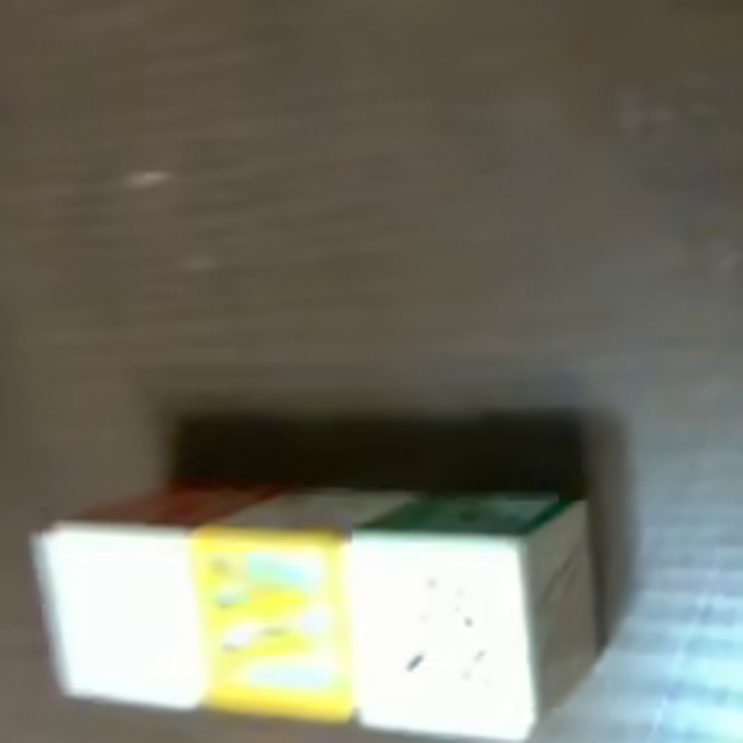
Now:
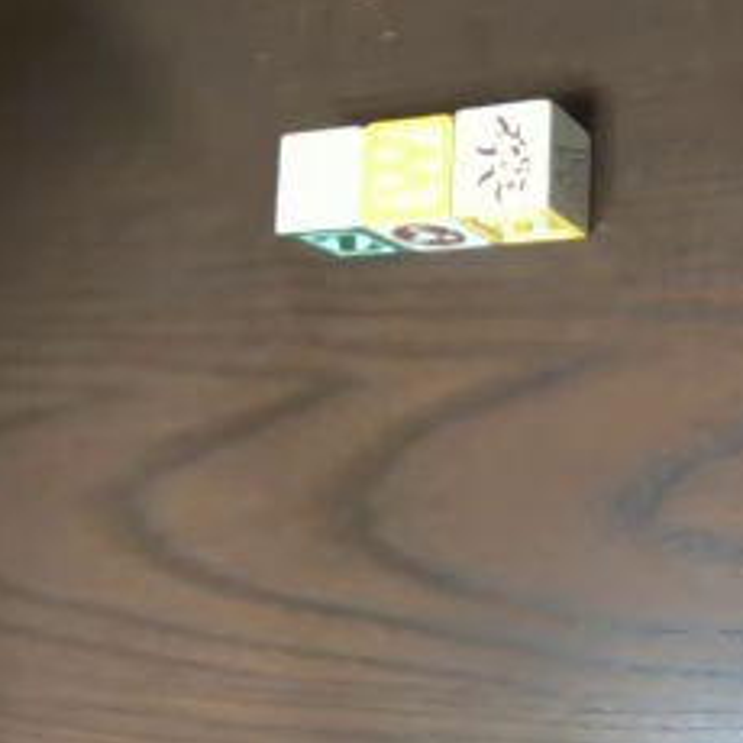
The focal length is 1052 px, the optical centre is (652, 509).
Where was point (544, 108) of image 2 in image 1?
[507, 554]
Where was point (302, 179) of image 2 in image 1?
[94, 617]
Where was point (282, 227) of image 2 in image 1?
[76, 688]
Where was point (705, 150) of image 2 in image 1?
out of view
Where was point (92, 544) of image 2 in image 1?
out of view
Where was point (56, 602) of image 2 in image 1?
out of view
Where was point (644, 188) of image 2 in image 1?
[692, 595]
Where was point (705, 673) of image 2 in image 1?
out of view
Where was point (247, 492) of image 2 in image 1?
out of view
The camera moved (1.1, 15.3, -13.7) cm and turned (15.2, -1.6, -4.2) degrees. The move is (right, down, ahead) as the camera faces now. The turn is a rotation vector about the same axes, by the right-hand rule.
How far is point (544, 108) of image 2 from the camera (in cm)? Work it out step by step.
Match in image 1: (507, 554)
Lens distortion: small
Without the rotation = (507, 554) rotated by (-15.2, 1.6, 4.2) degrees = (517, 832)
Parallax in y = 832 − 108 = 724 px
Pixels from centre = 832 − 509 = 323 px
Depth = (focal length × move down − pixels from centre × move ahead) ÷ parallax = (1052 × 15.3 − 323 × (-13.7)) ÷ 724 = (16095.6 − (-4425.1)) ÷ 724 = 20520.7 ÷ 724 = 28.3 cm
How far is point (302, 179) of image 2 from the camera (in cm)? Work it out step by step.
Match in image 1: (94, 617)
Lens distortion: small
Without the rotation = (94, 617) rotated by (-15.2, 1.6, 4.2) degrees = (82, 866)
Parallax in y = 866 − 179 = 687 px
Pixels from centre = 866 − 509 = 357 px
Depth = (focal length × move down − pixels from centre × move ahead) ÷ parallax = (1052 × 15.3 − 357 × (-13.7)) ÷ 687 = (16095.6 − (-4890.9)) ÷ 687 = 20986.5 ÷ 687 = 30.5 cm
